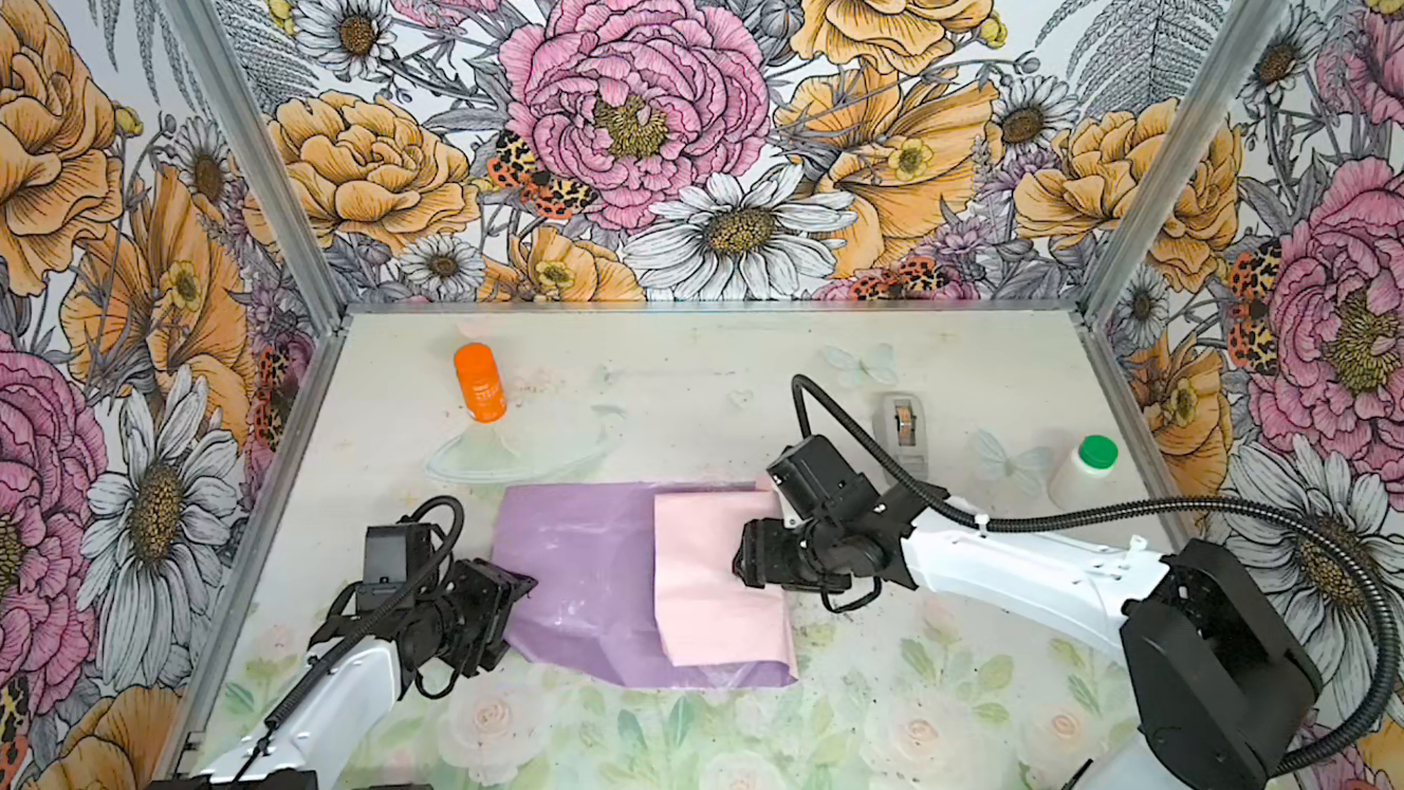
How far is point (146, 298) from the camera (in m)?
0.85
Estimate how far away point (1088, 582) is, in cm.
50.8
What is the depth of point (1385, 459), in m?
0.77
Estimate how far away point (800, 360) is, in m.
1.19
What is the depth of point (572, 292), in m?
1.28
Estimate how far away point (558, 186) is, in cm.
112.2
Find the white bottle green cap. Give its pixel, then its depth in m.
(1097, 454), 0.943 m
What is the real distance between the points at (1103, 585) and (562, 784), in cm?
56.3
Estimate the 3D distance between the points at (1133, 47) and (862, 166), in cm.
34.8
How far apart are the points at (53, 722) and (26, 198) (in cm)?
46.7
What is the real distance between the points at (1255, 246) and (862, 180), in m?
0.47
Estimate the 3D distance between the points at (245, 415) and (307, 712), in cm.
65.0
